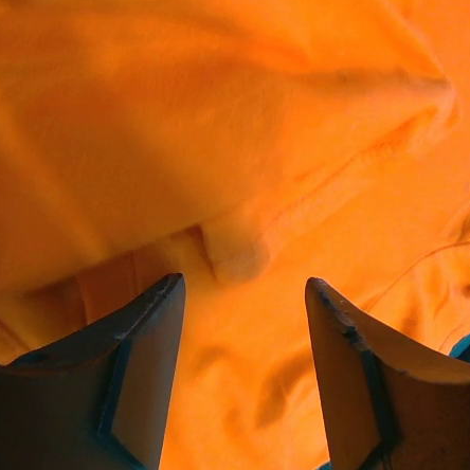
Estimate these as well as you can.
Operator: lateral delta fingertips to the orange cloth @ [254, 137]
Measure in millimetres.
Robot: Right: 3 mm
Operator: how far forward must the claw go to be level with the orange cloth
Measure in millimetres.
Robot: 33 mm
